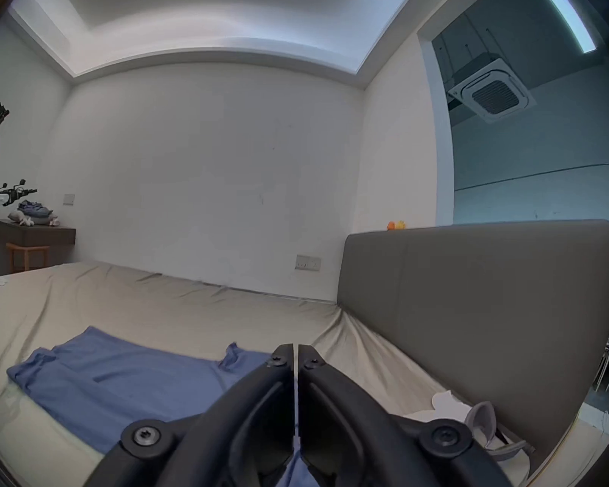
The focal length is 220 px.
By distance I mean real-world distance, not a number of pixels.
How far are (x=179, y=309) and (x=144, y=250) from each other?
811 millimetres

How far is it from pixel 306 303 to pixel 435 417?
107.0cm

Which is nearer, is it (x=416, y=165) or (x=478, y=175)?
(x=416, y=165)

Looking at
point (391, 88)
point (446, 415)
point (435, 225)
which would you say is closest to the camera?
point (446, 415)

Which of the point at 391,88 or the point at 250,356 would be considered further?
the point at 391,88

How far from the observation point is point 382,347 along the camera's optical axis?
772 millimetres

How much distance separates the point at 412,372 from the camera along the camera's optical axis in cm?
56.8

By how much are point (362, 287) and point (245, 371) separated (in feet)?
2.682

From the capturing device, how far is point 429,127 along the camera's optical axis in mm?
814

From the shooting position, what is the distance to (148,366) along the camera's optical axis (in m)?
0.384

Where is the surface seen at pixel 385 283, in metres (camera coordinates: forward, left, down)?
(0.932, -0.373, 0.182)

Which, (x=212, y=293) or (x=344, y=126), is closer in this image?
(x=212, y=293)

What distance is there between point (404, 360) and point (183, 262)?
142.9cm

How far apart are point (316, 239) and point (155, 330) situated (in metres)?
1.165

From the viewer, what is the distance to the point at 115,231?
4.011 ft

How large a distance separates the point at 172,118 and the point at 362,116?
1.546 m

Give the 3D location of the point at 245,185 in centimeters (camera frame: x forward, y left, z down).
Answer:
(142.6, 40.6, -40.3)

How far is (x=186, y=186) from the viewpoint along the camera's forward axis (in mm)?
1341

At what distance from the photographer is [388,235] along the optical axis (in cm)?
97.7

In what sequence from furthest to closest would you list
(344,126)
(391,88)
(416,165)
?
(344,126)
(391,88)
(416,165)

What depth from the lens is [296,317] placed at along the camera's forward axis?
3.422 feet

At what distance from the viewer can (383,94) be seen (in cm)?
126.1

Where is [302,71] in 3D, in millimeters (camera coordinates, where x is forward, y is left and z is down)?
(1499, 6, -1503)
